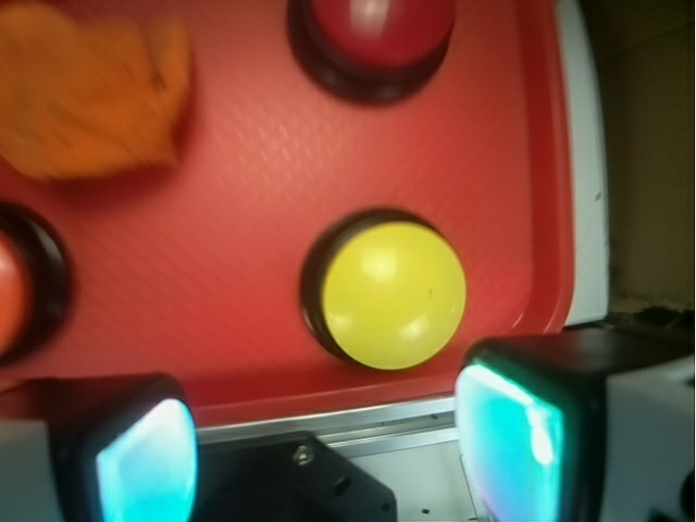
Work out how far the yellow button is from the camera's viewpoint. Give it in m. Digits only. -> 0.170
